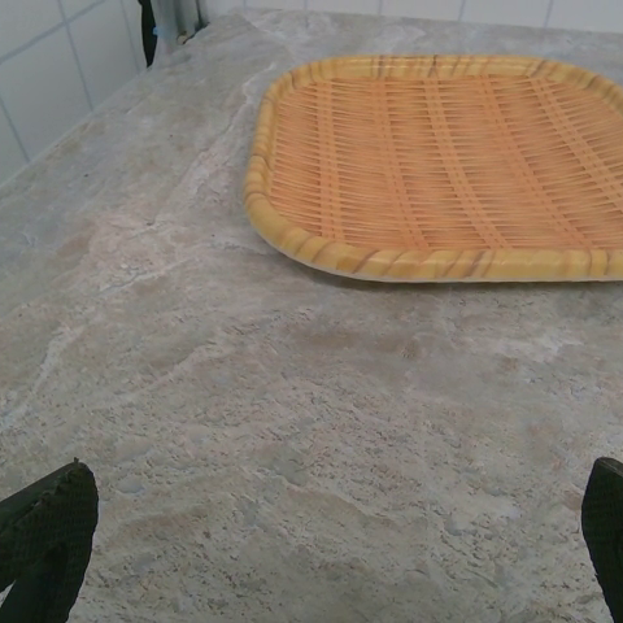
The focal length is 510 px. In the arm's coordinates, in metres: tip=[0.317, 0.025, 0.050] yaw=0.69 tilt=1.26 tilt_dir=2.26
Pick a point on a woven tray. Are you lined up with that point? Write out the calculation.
Woven tray: at (483, 161)
Spot straight below the gripper: (336, 575)
Gap right in the picture: about 0.077 m
Gap up in the picture: about 0.195 m
Picture right, in the arm's axes = (cos(yaw), sin(yaw)) = (cos(0.69), sin(0.69)) = (0.771, 0.637)
Picture up, in the arm's axes = (-sin(yaw), cos(yaw)) = (-0.637, 0.771)
Move = gap right * picture right + gap up * picture up = 0.077 * (0.771, 0.637) + 0.195 * (-0.637, 0.771) = (-0.065, 0.199) m
New position = tip + move = (0.317, 0.025) + (-0.065, 0.199) = (0.252, 0.224) m
Length of the move = sqrt((-0.065)^2 + 0.199^2) = 0.209 m
Lined up (within 0.02 m)? 0.209 >= 0.02, so no
